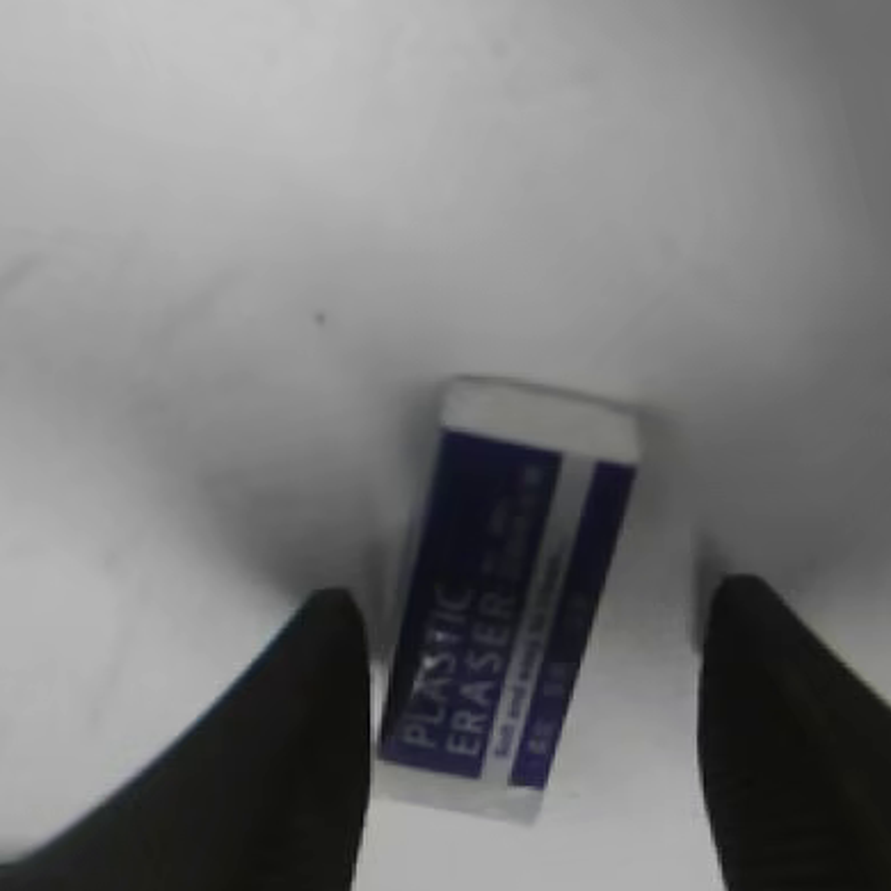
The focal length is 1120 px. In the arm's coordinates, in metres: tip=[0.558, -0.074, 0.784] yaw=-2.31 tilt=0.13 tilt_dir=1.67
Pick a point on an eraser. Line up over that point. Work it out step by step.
Eraser: at (510, 627)
Going straight down, the gripper lands at: (538, 673)
Offset right in the image ≈ -0.003 m
Offset up in the image ≈ 0.011 m
Image right, in the arm's axes = (cos(yaw), sin(yaw)) = (cos(-2.31), sin(-2.31)) = (-0.674, -0.739)
Image up, in the arm's axes = (-sin(yaw), cos(yaw)) = (0.739, -0.674)
Move = offset right × image right + offset up × image up = -0.003 × (-0.674, -0.739) + 0.011 × (0.739, -0.674) = (0.010, -0.005) m
Goal = tip + move = (0.558, -0.074) + (0.010, -0.005) = (0.568, -0.079) m
Length of the move = √(0.010² + (-0.005)²) = 0.011 m
Already lined up (within 0.02 m)? 0.011 < 0.02, so yes
